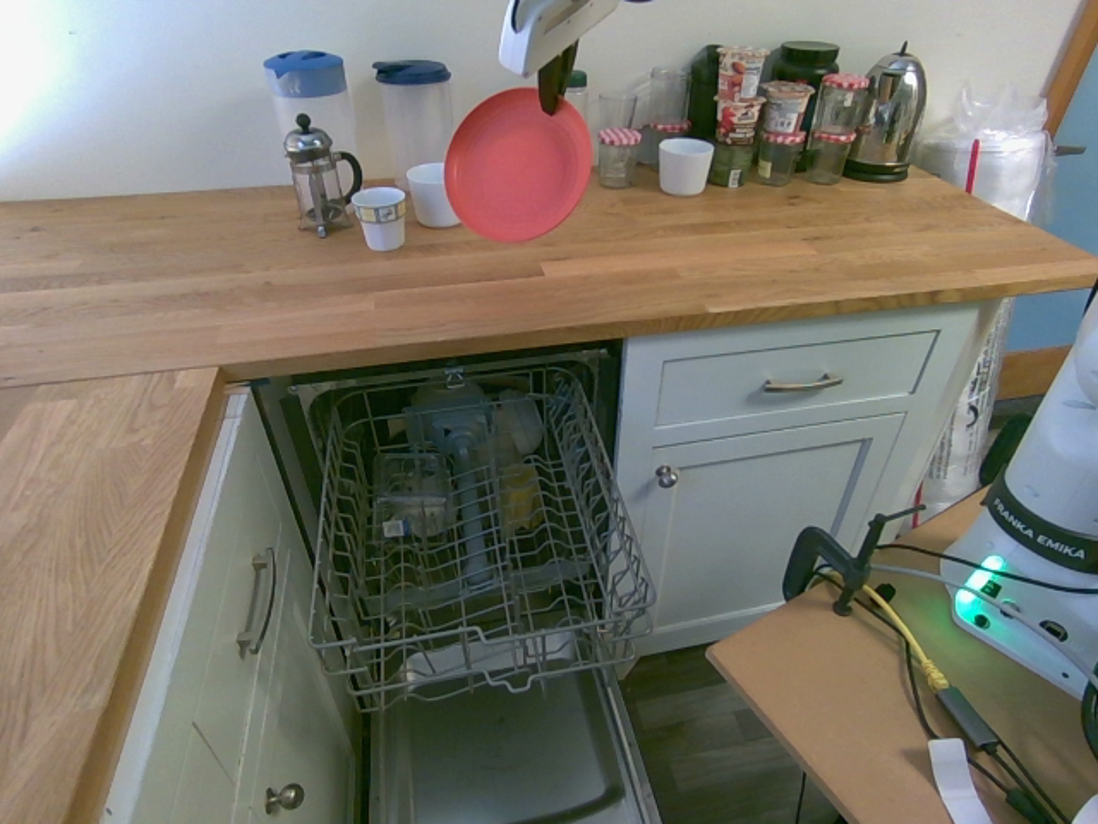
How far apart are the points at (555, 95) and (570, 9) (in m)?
0.112
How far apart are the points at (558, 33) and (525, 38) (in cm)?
5.8
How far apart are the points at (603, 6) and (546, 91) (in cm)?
11.0
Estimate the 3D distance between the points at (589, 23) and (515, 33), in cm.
13.0
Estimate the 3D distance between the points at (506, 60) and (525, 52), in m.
0.028
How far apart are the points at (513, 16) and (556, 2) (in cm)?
5.2
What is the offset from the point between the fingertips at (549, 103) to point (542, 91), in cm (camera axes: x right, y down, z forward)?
-0.8, -0.4, -2.2
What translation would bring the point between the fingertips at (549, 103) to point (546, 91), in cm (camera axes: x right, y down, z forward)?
-0.4, -0.3, -2.6
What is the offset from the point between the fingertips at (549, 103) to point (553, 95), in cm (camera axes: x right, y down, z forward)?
0.4, 0.3, -2.9
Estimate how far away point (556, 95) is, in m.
0.812
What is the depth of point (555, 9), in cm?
67.2
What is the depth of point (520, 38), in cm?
67.2
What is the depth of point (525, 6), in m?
0.650
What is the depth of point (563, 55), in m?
0.766
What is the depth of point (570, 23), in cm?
71.8
